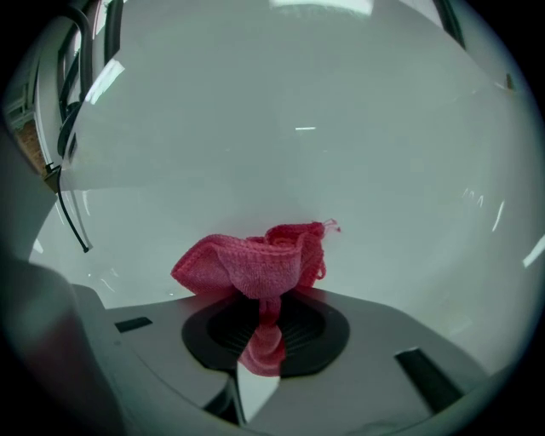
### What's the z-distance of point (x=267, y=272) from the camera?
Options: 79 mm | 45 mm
79 mm

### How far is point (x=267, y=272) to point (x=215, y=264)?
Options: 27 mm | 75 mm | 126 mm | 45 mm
45 mm

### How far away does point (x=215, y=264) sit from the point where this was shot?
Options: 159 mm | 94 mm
94 mm

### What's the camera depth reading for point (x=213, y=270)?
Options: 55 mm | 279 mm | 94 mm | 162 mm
94 mm

